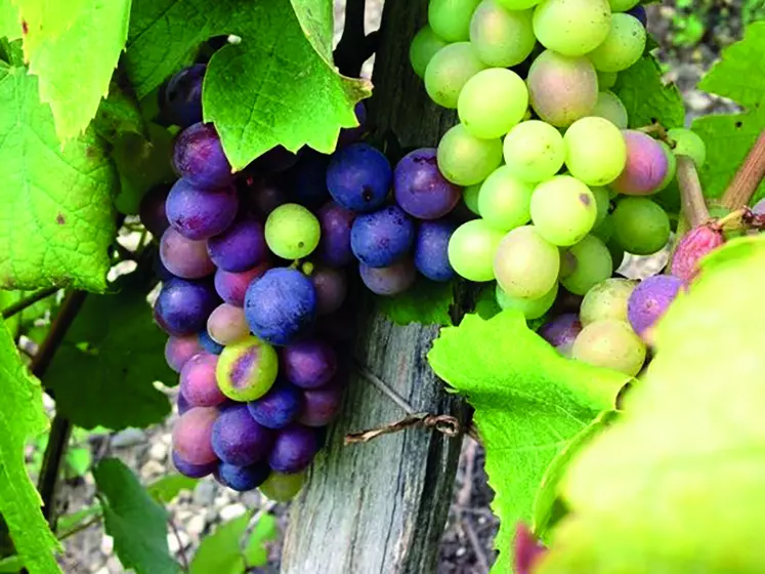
the green grape seen at column 610, row 346 size along longest axis (metres)	0.014
the purple grape seen at column 281, row 305 grasp width (metres)	0.016
distance between the green grape seen at column 610, row 346 and the purple grape seen at column 281, row 305 (metres)	0.077
measured depth of the green grape seen at column 610, row 346 (metres)	0.284
